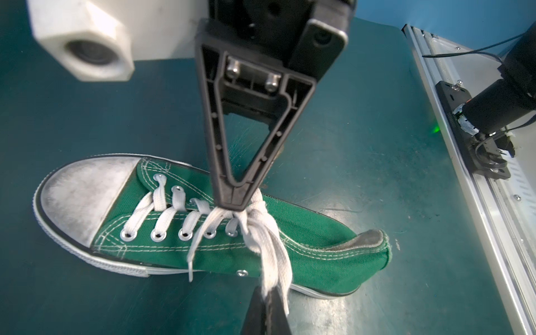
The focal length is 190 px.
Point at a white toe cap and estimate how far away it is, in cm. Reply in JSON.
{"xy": [81, 191], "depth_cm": 13.0}
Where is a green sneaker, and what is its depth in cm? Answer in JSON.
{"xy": [127, 210], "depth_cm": 13.4}
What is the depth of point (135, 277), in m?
0.15
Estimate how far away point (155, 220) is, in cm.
13.3
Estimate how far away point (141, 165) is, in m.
0.15
